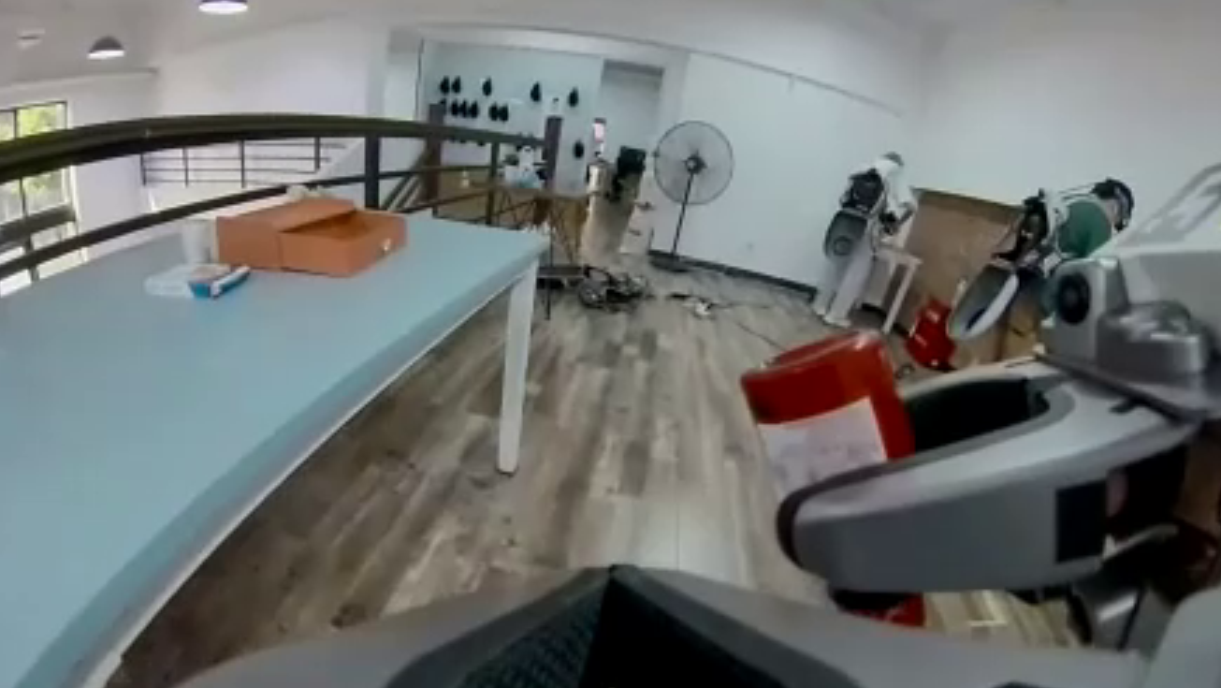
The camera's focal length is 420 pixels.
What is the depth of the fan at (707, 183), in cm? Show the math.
True size ≈ 70.6 cm
Edge pixels: (663, 192), (732, 178)
Apparent size = √((732 - 663)² + (192 - 178)²) = 70 px
Depth = focal length × true size / apparent size = 420 × 70.6 / 70 = 423.6 cm
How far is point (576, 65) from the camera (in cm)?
528.2
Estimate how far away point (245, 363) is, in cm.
34.3
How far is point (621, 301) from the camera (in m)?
3.079
